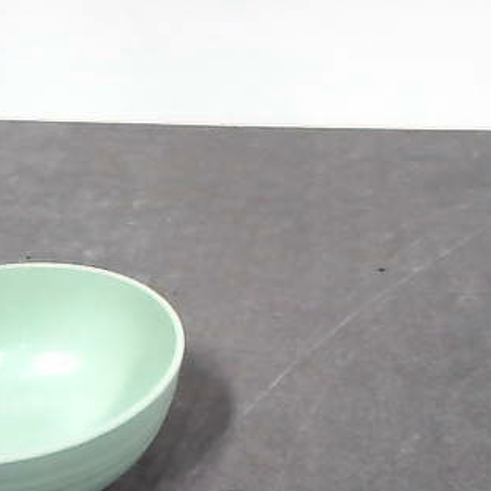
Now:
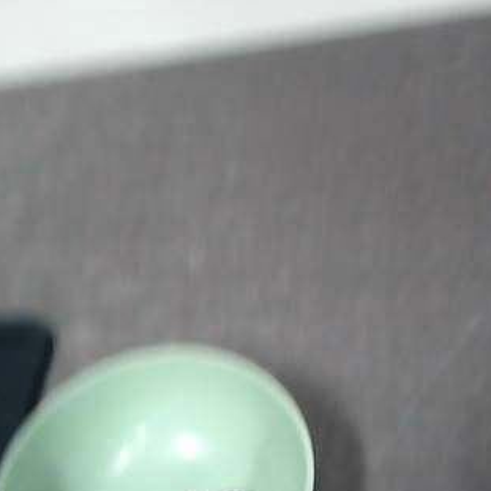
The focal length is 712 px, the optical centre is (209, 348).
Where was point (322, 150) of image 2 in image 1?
[224, 197]
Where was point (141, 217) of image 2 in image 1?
[42, 221]
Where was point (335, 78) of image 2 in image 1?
[242, 155]
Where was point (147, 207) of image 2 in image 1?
[50, 215]
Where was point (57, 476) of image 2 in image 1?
out of view
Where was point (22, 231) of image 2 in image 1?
out of view
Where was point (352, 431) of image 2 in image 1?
[224, 386]
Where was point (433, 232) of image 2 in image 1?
[317, 257]
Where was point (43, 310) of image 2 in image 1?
out of view
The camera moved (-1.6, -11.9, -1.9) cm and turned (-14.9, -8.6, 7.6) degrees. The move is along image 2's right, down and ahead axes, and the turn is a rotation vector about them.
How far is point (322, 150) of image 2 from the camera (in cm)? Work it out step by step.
In image 1: (224, 197)
Lens distortion: small
Without the rotation = (224, 197) rotated by (14.9, 8.6, -7.6) degrees = (303, -24)
Shift in y = -24 - 150 = -174 px
Pixels from centre = -24 - 348 = -372 px
Depth = (focal length * move down - pixels from centre * move ahead) / shift = (712 * (-11.9) - (-372) * (-1.9)) / (-174) = (-8472.8 - 706.8) / (-174) = -9179.6 / (-174) = 52.8 cm
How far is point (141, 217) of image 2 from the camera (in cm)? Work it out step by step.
In image 1: (42, 221)
Lens distortion: small
Without the rotation = (42, 221) rotated by (14.9, 8.6, -7.6) degrees = (114, 41)
Shift in y = 41 - 217 = -176 px
Pixels from centre = 41 - 348 = -307 px
Depth = (focal length * move down - pixels from centre * move ahead) / shift = (712 * (-11.9) - (-307) * (-1.9)) / (-176) = (-8472.8 - 583.3) / (-176) = -9056.1 / (-176) = 51.5 cm
